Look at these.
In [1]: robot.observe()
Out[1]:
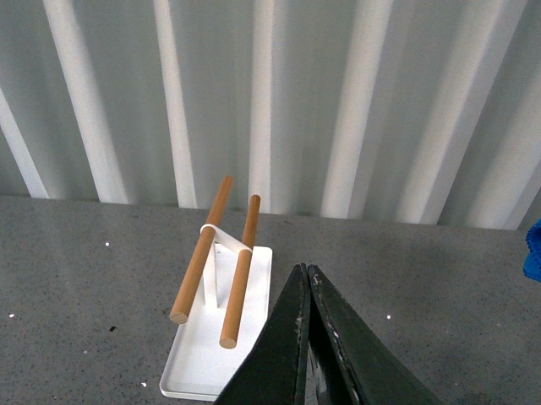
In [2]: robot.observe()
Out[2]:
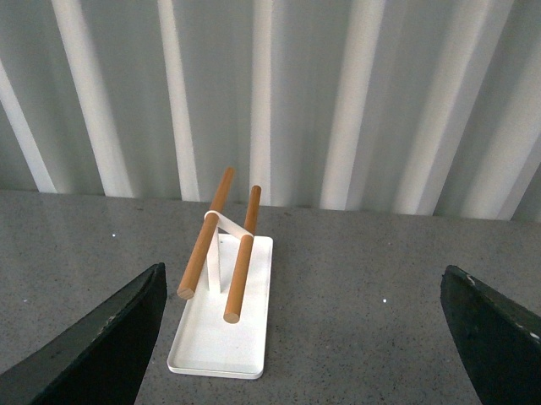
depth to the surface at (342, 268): 21.1in
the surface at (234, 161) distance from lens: 26.6in
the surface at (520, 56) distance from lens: 20.8in
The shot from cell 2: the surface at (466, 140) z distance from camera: 24.0in
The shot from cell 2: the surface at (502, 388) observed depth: 3.0in
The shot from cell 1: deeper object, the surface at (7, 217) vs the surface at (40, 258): the surface at (7, 217)
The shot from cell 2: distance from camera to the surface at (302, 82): 22.1in
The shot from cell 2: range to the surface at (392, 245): 23.4in
